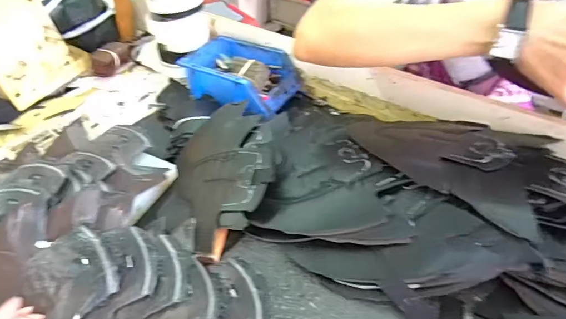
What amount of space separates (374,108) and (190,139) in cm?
28.5

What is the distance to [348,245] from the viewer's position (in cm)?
41.7

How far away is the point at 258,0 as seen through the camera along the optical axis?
2.03m

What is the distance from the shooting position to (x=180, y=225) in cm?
44.2

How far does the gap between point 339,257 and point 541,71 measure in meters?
0.26

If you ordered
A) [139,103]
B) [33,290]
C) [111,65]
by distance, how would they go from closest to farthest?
[33,290], [139,103], [111,65]

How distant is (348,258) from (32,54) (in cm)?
58.4

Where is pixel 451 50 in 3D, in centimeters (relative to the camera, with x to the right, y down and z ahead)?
(16.8, -11.1, 41.5)

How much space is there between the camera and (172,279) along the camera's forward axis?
39.1 cm

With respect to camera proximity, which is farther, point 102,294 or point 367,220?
point 367,220

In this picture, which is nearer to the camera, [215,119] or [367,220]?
[367,220]

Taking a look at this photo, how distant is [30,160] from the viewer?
0.49 metres

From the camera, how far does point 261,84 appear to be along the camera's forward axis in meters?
0.61

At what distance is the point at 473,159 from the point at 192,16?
1.723 ft

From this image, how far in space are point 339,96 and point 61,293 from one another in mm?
483

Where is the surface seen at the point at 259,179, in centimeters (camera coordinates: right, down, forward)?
(-2.9, 2.3, 45.1)

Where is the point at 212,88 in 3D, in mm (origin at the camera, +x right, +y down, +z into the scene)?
(-118, -117, 623)

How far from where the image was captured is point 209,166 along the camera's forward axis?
0.50m

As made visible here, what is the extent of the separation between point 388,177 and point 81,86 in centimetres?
58.5

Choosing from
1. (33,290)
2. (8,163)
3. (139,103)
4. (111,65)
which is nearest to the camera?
(33,290)

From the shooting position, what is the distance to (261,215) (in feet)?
1.46

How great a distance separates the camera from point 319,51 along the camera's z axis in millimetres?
475

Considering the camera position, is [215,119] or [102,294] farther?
[215,119]
